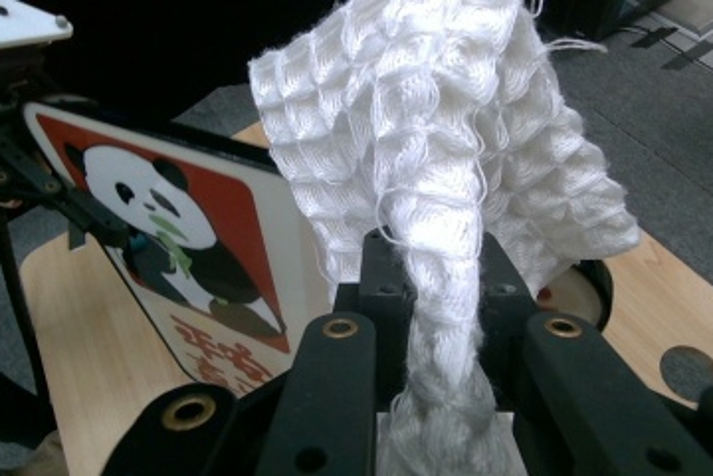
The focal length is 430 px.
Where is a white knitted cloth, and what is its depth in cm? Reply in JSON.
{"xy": [422, 127], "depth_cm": 8.3}
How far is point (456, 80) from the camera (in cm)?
8.1
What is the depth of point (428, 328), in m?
0.080
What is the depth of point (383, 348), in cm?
8.0
